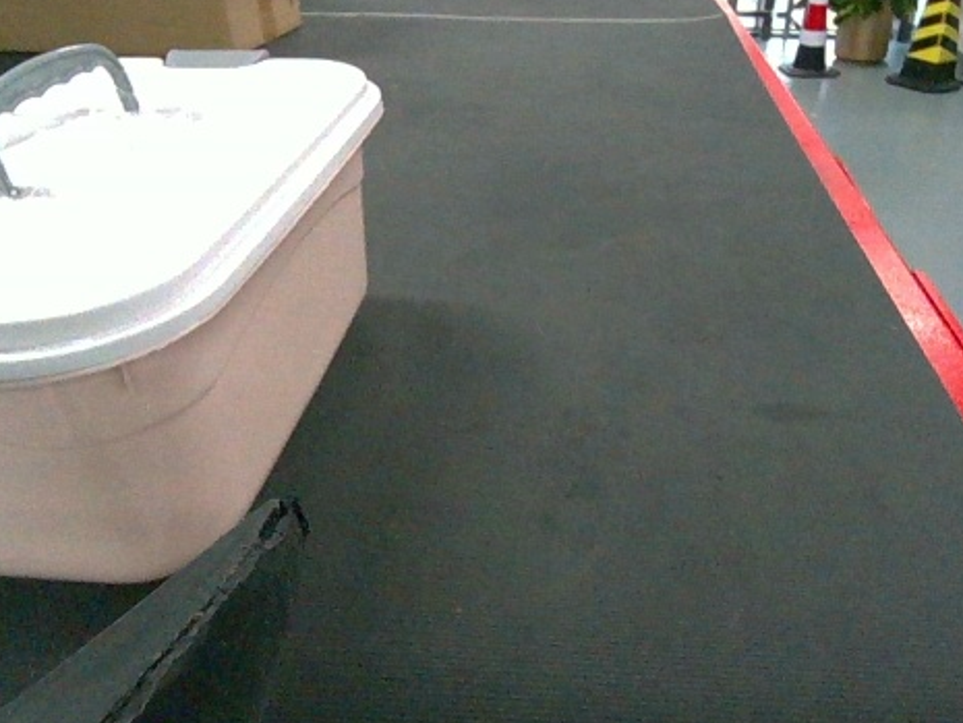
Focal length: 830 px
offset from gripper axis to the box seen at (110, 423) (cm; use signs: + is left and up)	[17.0, -10.4]
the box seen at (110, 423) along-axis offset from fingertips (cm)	15.8
